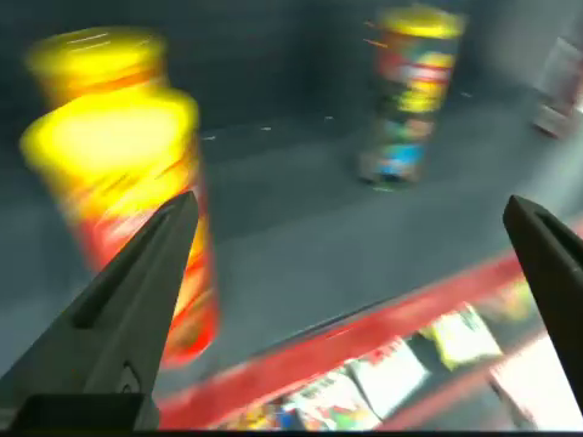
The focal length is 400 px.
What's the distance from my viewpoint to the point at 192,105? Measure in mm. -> Depth: 495 mm.
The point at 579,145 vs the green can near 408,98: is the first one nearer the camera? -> No
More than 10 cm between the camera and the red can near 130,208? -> Yes
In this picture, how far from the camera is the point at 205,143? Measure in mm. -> It's roughly 530 mm from the lens.
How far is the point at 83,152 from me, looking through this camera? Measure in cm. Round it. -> 20 cm or so.
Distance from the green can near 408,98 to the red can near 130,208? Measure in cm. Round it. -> Around 32 cm, point to point.
